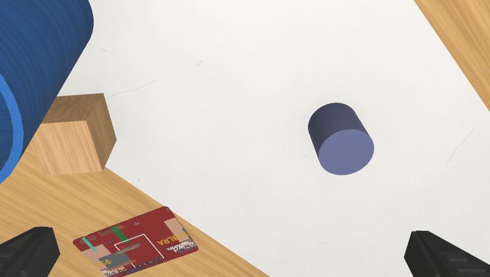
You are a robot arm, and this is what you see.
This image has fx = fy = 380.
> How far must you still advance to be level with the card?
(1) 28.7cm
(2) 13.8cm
2
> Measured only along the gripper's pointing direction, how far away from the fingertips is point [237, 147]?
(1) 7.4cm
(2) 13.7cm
2
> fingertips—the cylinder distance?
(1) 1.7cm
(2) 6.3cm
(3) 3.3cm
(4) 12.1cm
4
